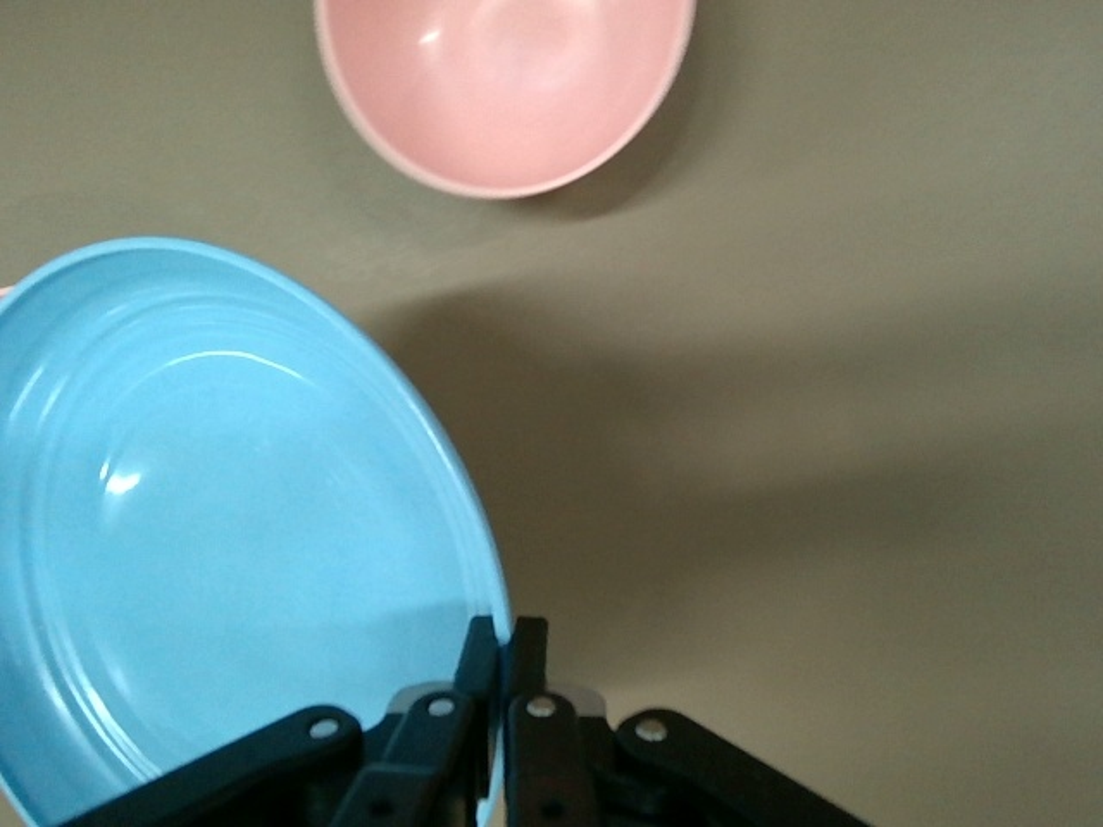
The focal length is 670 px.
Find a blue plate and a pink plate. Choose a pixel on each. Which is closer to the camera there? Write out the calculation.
Blue plate: pixel (247, 541), depth: about 19.7 cm
Pink plate: pixel (492, 99), depth: about 27.5 cm
Depths: 19.7 < 27.5
Answer: blue plate
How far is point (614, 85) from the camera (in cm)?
25.9
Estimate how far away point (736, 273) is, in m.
0.291
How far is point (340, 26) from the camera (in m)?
0.244
